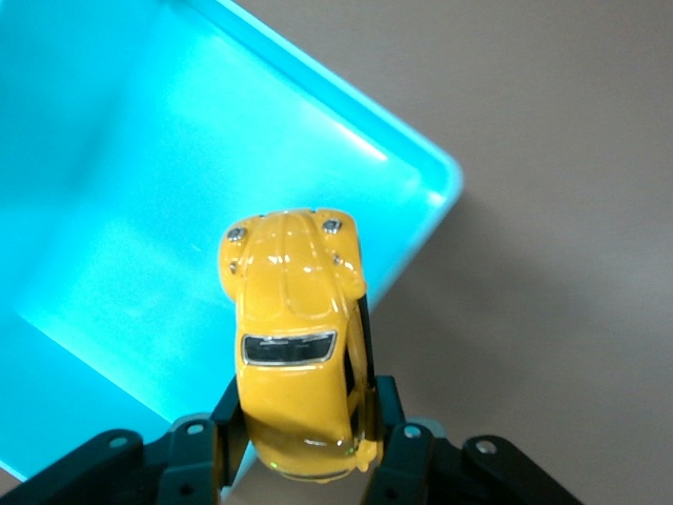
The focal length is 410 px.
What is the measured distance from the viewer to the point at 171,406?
35.4cm

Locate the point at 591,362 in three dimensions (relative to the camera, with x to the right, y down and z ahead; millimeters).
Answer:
(188, 79, 301)

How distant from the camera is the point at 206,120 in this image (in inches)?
11.68

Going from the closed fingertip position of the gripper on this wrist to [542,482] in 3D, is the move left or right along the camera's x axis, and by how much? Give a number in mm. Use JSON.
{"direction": "right", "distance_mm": 57}

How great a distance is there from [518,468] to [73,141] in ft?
1.056

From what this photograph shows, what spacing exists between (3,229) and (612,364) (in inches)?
17.30

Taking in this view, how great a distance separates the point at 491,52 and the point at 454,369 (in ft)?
0.747

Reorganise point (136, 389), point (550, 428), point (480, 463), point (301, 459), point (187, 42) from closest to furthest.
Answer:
point (480, 463), point (301, 459), point (187, 42), point (550, 428), point (136, 389)

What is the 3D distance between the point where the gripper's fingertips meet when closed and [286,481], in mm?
238

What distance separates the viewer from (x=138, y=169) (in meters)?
0.311

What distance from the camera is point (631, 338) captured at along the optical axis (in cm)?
29.4

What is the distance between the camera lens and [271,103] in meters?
0.289

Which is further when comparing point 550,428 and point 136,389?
point 136,389

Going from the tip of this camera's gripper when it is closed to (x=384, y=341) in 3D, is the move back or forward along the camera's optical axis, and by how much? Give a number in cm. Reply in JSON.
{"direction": "forward", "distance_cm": 15.3}

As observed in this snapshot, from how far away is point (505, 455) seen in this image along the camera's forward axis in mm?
104

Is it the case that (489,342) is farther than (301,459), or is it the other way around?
(489,342)

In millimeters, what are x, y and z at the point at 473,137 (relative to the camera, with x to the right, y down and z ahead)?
(91, -82, 277)

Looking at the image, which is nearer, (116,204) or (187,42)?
(187,42)

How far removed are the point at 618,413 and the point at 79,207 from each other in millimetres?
449

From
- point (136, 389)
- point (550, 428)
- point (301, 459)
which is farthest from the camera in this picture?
point (136, 389)

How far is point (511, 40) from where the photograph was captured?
0.861 feet

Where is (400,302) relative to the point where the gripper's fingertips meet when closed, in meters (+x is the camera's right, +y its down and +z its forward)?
(0.056, -0.028, 0.145)

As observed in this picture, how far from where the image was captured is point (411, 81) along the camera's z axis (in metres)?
0.274

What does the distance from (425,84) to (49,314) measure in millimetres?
359

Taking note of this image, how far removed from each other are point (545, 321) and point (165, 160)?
1.011ft

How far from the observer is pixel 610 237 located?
28.1 cm

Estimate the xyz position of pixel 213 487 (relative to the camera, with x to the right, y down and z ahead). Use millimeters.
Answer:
(-27, 49, 86)
